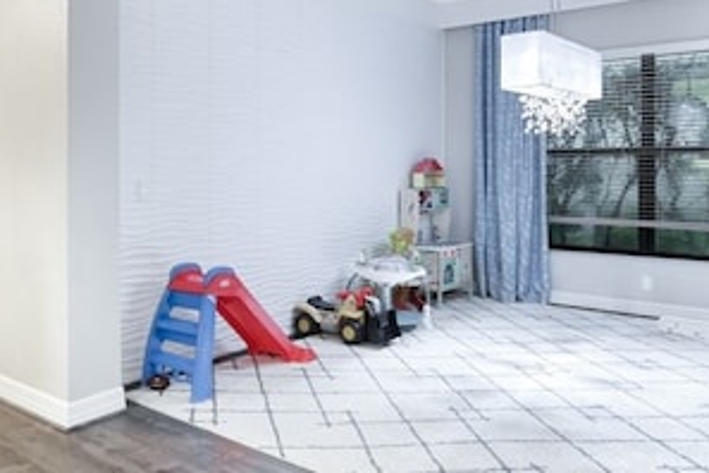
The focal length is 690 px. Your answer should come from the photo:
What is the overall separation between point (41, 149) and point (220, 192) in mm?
1474

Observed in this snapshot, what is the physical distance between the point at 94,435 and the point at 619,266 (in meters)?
5.00

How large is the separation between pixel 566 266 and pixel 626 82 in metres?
1.73

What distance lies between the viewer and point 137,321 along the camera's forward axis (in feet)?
12.9

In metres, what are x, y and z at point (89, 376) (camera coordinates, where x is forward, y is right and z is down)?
(3.30, -1.32, 0.69)

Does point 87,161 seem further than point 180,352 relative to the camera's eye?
No

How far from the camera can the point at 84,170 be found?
3.16m

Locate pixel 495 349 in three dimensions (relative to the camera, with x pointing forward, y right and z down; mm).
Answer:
(5099, 916, 759)

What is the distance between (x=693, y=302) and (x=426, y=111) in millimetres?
2772

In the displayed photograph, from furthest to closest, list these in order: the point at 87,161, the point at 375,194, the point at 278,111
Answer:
the point at 375,194 → the point at 278,111 → the point at 87,161

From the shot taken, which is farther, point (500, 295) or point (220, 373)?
point (500, 295)

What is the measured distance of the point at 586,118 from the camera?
22.0 feet

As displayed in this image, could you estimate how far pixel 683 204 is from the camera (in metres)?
6.45

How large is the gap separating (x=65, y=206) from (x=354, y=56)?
3363 mm

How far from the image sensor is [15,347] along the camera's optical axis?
3.43 meters

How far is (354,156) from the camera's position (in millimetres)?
5930

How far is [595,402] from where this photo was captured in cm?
408

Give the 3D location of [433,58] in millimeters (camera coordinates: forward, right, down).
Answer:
(7092, 747, -1818)

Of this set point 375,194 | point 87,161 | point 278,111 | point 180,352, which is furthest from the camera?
point 375,194

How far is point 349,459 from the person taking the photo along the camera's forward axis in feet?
10.2

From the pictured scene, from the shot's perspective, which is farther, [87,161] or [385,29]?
[385,29]

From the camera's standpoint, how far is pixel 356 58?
19.3ft

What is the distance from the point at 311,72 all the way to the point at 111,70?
2.33m
